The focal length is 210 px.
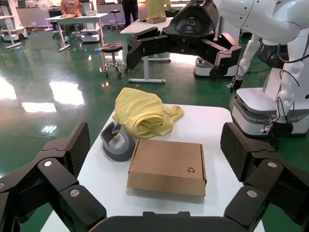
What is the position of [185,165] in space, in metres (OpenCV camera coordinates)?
(0.100, 0.159, 0.683)

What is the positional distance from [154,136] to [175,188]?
345 mm

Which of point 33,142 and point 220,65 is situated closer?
point 220,65

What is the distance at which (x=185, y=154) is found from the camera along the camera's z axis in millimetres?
728

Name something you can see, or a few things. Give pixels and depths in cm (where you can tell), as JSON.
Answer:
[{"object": "paler tan box", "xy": [167, 164], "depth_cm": 67.9}, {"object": "yellow cloth", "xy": [146, 113], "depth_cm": 93.0}, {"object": "grey ring-shaped holder", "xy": [118, 141]}]

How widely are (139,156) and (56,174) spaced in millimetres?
615

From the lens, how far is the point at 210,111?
1083mm

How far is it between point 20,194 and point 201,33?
0.30 m

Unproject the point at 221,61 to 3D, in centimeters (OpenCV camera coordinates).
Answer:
(7.9, -6.4, 25.2)

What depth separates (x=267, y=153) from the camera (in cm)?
12.1

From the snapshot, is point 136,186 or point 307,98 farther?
point 307,98

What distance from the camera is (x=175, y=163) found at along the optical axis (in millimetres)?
685

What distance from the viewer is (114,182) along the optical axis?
0.65 metres

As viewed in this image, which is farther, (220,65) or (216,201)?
(216,201)

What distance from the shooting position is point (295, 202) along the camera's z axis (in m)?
0.10

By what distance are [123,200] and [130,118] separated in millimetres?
399

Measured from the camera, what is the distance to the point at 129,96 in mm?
1042

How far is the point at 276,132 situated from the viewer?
5.782 ft
